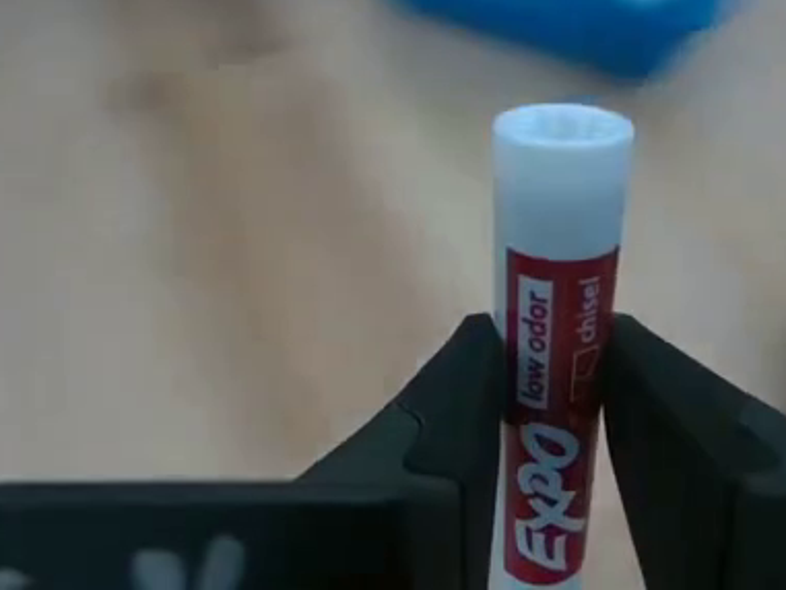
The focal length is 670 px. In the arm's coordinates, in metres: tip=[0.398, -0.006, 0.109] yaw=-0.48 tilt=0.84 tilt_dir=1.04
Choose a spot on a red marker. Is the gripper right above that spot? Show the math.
Red marker: at (549, 405)
Spot straight below the gripper: (550, 335)
Offset right in the picture ≈ -0.002 m
Offset up in the picture ≈ -0.013 m
Picture right, in the arm's axes = (cos(yaw), sin(yaw)) = (cos(-0.48), sin(-0.48)) = (0.887, -0.462)
Picture up, in the arm's axes = (-sin(yaw), cos(yaw)) = (0.462, 0.887)
Move = offset right * picture right + offset up * picture up = -0.002 * (0.887, -0.462) + (-0.013) * (0.462, 0.887) = (-0.008, -0.011) m
Goal = tip + move = (0.398, -0.006) + (-0.008, -0.011) = (0.390, -0.017) m
Length of the move = sqrt((-0.008)^2 + (-0.011)^2) = 0.014 m
Lined up (within 0.02 m)? 0.014 < 0.02, so yes
